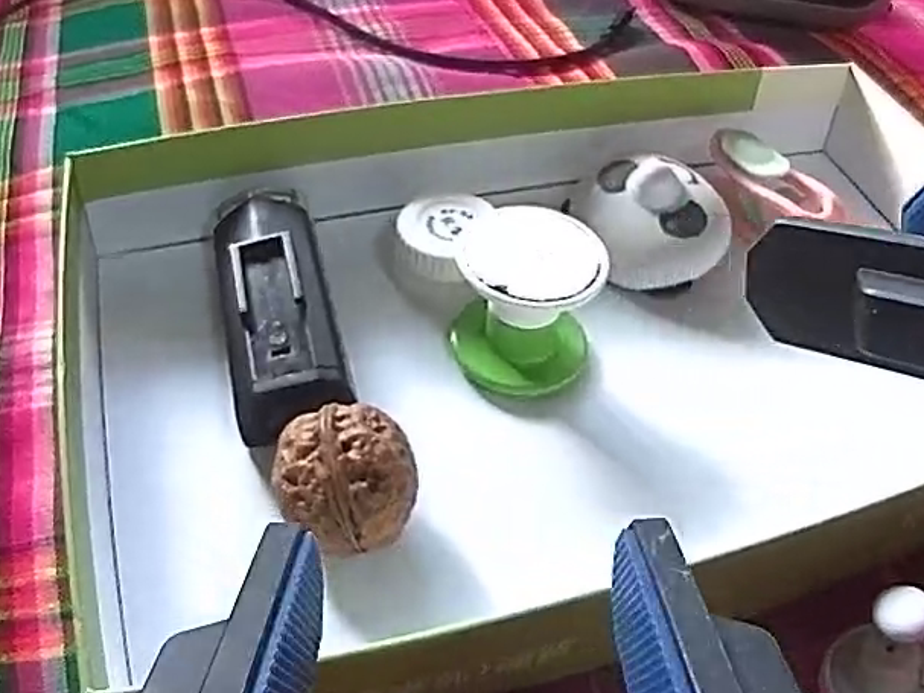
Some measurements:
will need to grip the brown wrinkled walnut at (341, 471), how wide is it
About 2.7 centimetres.
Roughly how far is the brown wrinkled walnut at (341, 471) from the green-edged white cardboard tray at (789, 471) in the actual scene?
About 10.4 centimetres.
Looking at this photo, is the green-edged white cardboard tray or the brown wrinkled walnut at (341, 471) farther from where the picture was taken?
The green-edged white cardboard tray.
